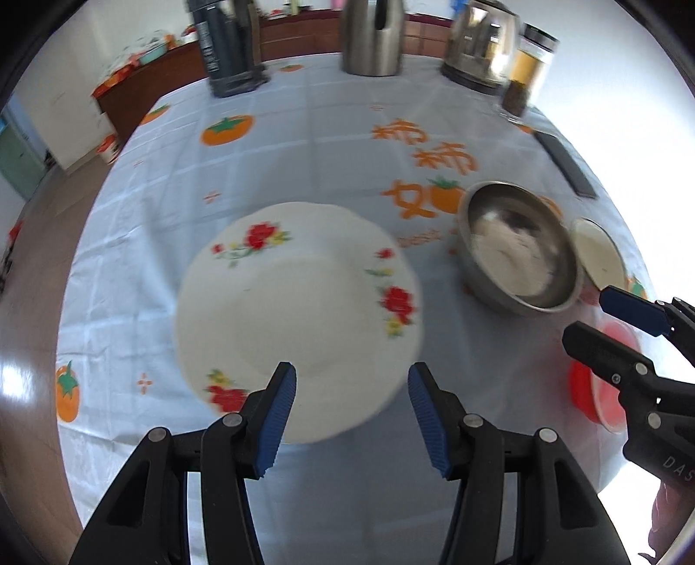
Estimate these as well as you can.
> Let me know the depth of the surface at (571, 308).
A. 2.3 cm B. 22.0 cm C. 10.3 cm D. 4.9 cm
B
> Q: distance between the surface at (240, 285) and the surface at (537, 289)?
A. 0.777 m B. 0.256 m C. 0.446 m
B
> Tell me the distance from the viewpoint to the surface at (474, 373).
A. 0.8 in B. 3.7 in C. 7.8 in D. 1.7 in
C
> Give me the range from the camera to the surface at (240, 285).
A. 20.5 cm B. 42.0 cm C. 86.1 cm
A
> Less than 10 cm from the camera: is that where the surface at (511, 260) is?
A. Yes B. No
B
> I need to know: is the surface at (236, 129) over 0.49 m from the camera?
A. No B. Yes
A
